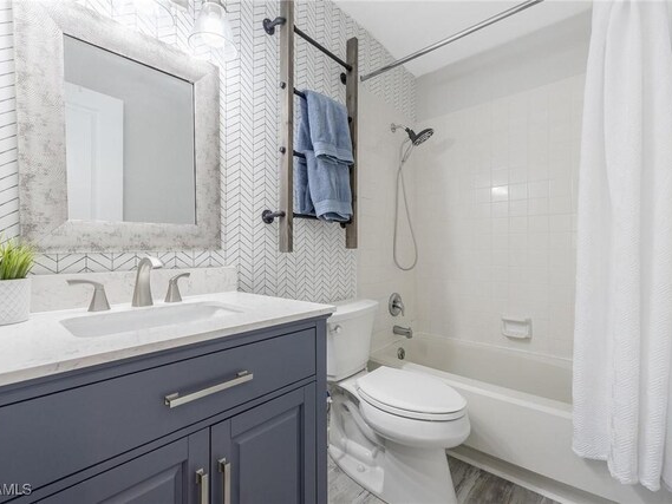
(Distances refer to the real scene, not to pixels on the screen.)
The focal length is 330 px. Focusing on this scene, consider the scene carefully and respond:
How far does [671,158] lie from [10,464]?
1.75 metres

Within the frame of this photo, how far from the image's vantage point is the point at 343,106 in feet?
5.17

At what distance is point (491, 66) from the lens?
211 cm

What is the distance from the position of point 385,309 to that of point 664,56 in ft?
5.17

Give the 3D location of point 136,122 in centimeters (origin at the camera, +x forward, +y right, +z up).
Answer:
(105, -64, 42)

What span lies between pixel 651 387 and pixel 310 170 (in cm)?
143

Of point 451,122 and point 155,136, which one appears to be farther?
point 451,122

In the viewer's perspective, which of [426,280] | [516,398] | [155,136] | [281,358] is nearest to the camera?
[281,358]

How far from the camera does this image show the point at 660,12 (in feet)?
3.75

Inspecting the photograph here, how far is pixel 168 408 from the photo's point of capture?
615 mm

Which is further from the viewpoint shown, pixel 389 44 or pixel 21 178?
pixel 389 44

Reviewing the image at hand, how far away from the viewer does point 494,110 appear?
2.10 meters

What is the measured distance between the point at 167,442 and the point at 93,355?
0.74ft

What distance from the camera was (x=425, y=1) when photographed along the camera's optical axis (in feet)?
5.58

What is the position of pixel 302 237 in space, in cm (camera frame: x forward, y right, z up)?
(158, -16, 7)

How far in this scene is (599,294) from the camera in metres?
1.24

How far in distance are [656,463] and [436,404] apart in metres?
0.67

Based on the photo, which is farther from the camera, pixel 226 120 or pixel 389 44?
pixel 389 44

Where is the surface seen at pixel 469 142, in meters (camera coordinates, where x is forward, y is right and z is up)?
(2.19, 0.87, 0.72)

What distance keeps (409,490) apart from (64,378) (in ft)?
4.28

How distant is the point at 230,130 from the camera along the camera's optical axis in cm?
129

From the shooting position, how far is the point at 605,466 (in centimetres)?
124

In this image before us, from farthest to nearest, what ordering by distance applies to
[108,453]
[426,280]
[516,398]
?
[426,280] → [516,398] → [108,453]
